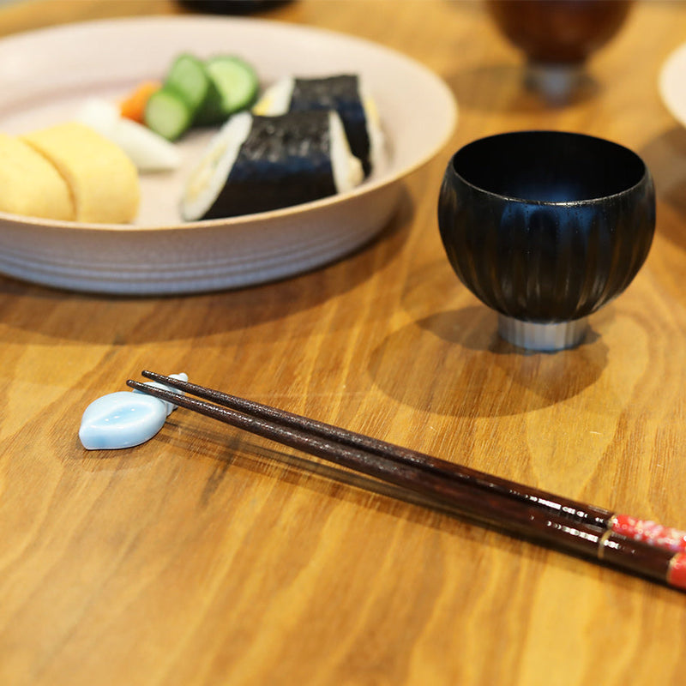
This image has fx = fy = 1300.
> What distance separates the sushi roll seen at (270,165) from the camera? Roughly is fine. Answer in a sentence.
The depth is 50 centimeters.
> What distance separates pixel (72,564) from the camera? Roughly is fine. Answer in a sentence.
The depth is 38 centimeters.
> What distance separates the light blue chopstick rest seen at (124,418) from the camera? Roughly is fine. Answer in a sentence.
The depth is 42 centimeters.
